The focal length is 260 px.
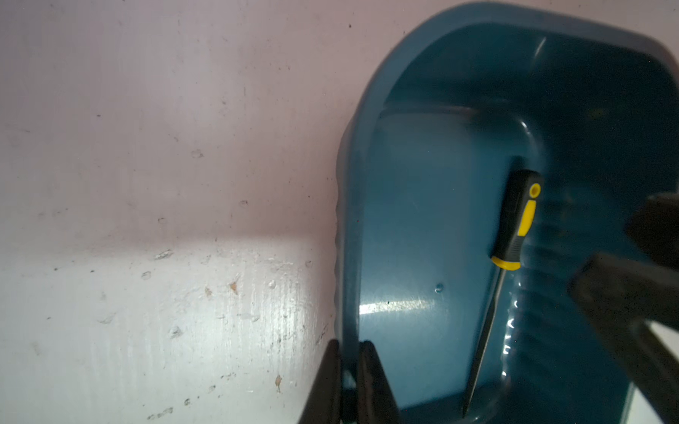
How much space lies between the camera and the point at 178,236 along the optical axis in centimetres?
12.1

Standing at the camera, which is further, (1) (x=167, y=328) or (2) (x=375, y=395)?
(1) (x=167, y=328)

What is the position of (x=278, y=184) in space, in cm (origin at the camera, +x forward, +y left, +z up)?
(12.8, 3.0, 1.3)

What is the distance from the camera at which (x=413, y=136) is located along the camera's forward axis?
14.2 centimetres

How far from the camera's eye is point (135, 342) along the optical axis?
0.125 metres

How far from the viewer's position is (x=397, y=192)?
14.6 cm

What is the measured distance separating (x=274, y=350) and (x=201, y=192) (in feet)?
0.293

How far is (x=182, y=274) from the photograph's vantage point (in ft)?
0.409

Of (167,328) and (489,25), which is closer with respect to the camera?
(489,25)

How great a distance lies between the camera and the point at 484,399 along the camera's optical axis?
0.624 ft

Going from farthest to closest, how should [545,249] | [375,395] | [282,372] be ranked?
[545,249], [282,372], [375,395]

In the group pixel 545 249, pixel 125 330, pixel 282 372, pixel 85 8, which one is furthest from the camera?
pixel 545 249

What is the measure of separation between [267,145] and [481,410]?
23.0 centimetres

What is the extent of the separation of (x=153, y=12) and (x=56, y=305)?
0.123 meters

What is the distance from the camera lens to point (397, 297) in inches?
6.29

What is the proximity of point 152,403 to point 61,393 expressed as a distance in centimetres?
3.7

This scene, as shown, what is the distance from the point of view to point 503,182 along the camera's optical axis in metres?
0.161

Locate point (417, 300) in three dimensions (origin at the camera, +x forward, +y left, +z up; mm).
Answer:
(163, -50, -53)

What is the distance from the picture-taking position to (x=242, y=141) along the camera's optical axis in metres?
0.120

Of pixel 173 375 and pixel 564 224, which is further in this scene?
pixel 564 224

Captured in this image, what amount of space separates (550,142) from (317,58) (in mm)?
156

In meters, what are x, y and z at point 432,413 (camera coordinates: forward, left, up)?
(0.179, -0.066, -0.133)

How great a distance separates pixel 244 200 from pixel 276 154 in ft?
0.085
